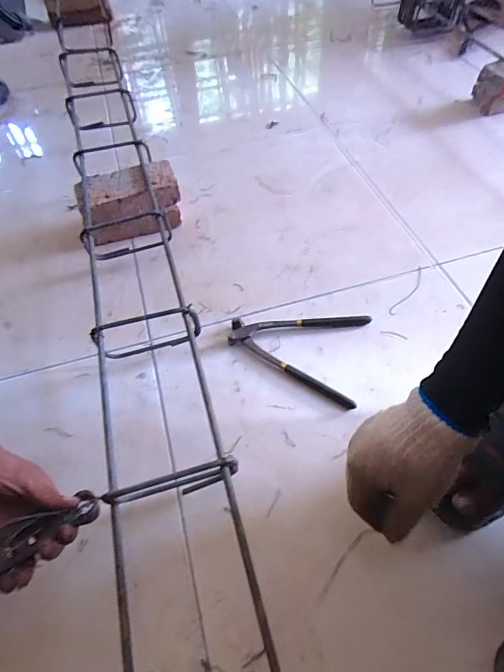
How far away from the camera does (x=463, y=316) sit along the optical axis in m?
0.62

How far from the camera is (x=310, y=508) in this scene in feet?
1.56

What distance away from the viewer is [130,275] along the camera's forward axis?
688 millimetres

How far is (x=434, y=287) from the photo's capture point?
2.150 feet

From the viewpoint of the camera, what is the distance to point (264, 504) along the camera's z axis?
0.47 metres

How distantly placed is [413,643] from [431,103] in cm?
111.9

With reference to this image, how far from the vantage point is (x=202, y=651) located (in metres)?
0.40

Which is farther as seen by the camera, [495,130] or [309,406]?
[495,130]

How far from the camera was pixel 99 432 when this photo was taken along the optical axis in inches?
20.84

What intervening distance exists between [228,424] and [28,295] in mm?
422

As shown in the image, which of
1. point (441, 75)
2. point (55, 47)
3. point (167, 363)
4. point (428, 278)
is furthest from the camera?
point (55, 47)

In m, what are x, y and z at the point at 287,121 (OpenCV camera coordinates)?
(0.086, -0.521, 0.961)

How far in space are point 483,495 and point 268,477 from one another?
0.784 feet

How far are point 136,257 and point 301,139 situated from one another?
511mm

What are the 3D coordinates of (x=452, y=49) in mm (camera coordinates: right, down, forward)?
(569, -812, 1123)

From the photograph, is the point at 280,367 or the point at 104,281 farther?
the point at 104,281

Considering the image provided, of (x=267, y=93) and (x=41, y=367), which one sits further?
(x=267, y=93)

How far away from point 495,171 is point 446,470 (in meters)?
0.76

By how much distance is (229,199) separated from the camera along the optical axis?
81.0cm

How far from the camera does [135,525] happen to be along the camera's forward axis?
1.490ft

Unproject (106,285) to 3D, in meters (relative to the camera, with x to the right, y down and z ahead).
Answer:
(-0.249, -0.086, 0.675)

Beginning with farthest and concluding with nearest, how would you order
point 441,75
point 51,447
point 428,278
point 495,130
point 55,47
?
point 55,47 → point 441,75 → point 495,130 → point 428,278 → point 51,447

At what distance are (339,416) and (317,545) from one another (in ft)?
0.53
